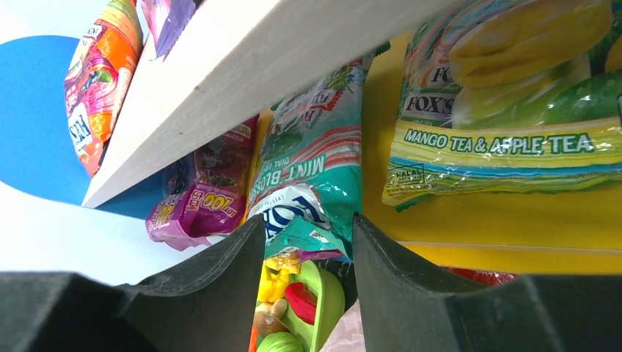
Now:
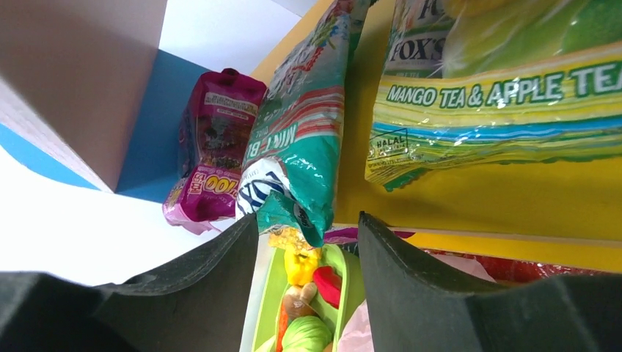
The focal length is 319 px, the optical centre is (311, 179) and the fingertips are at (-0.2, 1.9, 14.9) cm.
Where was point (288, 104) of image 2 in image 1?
[311, 138]
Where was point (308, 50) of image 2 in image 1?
[326, 93]
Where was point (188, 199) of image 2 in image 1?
[186, 216]
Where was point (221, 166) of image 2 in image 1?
[217, 184]
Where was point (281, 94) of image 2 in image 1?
[300, 128]
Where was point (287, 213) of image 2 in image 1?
[304, 235]
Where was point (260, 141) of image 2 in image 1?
[280, 170]
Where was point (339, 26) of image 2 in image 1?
[355, 75]
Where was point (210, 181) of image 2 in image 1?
[207, 198]
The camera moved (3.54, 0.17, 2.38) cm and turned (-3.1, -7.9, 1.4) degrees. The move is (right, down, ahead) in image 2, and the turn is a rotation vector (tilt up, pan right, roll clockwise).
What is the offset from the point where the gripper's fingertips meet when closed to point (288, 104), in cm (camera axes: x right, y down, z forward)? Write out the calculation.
Same point in image 1: (311, 138)
Lens distortion: small
Corrected for the turn = (311, 138) rotated by (3.1, 7.9, -1.4) degrees = (354, 119)
Shift in x = 354 - 288 = 66 px
Pixels from centre = 354 - 311 = 43 px
Depth = (focal length × move right - pixels from centre × move ahead) / shift = (319 × 3.54 - 43 × 2.38) / 66 = (1129.26 - 102.34) / 66 = 1026.92 / 66 = 15.6 cm
Right of the camera = (x - centre x) × depth / focal length = (288 - 311) × 15.6 / 319 = -1.1 cm
Down from the camera = (y - centre y) × depth / focal length = (104 - 179) × 15.6 / 319 = -3.7 cm
From the fingertips = (right, down, depth) - fingertips = (-1.1, -3.7, 15.6) - (-0.2, 1.9, 14.9) = (-0.9, -5.6, 0.7) cm
Would closing now pinch that exact spot? no
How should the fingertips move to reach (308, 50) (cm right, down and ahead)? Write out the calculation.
Same point in image 1: (326, 93)
Lens distortion: small
Corrected for the turn = (326, 93) rotated by (3.1, 7.9, -1.4) degrees = (369, 72)
Shift in x = 369 - 308 = 61 px
Pixels from centre = 369 - 311 = 58 px
Depth = (focal length × move right - pixels from centre × move ahead) / shift = (319 × 3.54 - 58 × 2.38) / 61 = (1129.26 - 138.04) / 61 = 991.22 / 61 = 16.2 cm
Right of the camera = (x - centre x) × depth / focal length = (308 - 311) × 16.2 / 319 = -0.2 cm
Down from the camera = (y - centre y) × depth / focal length = (50 - 179) × 16.2 / 319 = -6.6 cm
From the fingertips = (right, down, depth) - fingertips = (-0.2, -6.6, 16.2) - (-0.2, 1.9, 14.9) = (0.0, -8.5, 1.3) cm
Would closing now pinch that exact spot? no
